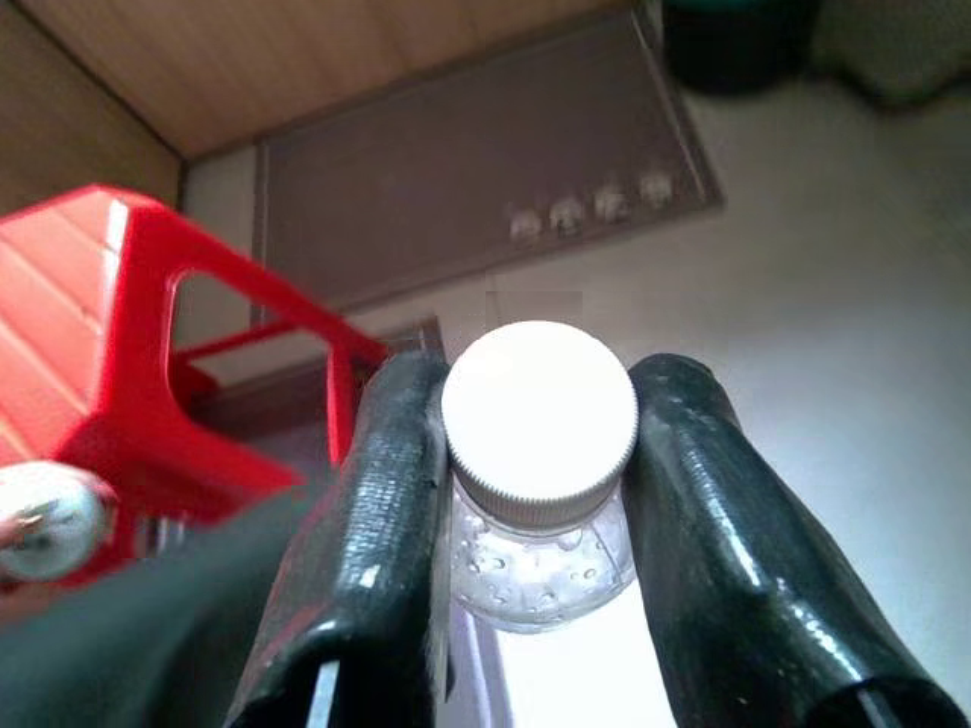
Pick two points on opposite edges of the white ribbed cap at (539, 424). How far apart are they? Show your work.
Real size ≈ 2.9 cm
Edges: (539, 322), (539, 528)
Size in pixels = 528 - 322 = 206 px
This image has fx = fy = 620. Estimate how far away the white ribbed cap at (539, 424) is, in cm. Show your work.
Depth = focal length · real size / size in pixels = 620 · 2.9 / 206 = 8.7 cm
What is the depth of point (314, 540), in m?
0.059
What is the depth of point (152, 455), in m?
0.487
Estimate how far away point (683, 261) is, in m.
0.852
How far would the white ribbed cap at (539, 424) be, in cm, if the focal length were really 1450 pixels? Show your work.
Depth = focal length · real size / size in pixels = 1450 · 2.9 / 206 = 20.4 cm
